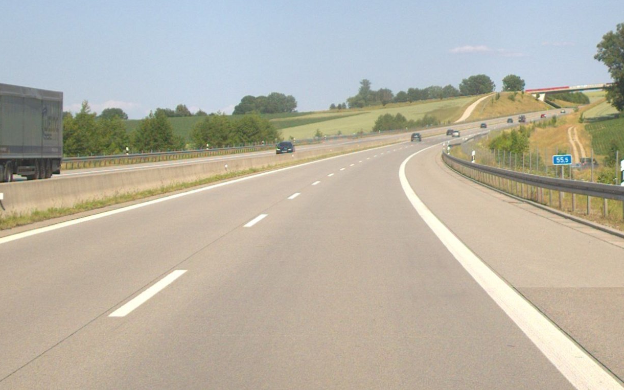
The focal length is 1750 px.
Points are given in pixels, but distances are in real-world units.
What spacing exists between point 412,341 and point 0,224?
18761mm

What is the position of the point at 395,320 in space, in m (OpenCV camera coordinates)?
(0.75, 1.12, 15.72)

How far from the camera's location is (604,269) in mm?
22700

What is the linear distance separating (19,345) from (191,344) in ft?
4.39

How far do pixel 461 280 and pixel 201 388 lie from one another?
940 centimetres

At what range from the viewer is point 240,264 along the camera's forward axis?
76.1 ft

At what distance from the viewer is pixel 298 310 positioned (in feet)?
54.7

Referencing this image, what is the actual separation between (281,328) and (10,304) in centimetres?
336

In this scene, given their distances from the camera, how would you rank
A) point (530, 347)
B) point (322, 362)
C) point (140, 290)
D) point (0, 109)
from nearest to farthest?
1. point (322, 362)
2. point (530, 347)
3. point (140, 290)
4. point (0, 109)

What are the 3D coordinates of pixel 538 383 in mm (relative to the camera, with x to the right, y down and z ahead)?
(1511, 1247, 11638)

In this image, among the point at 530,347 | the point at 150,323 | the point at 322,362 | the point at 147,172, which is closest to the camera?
the point at 322,362

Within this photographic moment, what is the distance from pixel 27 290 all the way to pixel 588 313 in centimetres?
615

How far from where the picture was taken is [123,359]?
12.8 m

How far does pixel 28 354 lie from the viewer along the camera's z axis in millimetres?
13058

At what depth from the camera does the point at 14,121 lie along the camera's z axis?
66.3 m

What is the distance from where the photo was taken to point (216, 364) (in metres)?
12.4

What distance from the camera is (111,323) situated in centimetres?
1535

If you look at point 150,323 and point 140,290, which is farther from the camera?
point 140,290

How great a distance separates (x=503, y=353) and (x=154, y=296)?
564 centimetres

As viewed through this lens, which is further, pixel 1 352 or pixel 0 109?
pixel 0 109

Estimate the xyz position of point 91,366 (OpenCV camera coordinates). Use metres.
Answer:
(-1.56, 1.21, 12.53)

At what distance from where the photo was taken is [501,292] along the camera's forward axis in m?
18.9

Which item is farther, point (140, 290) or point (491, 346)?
point (140, 290)
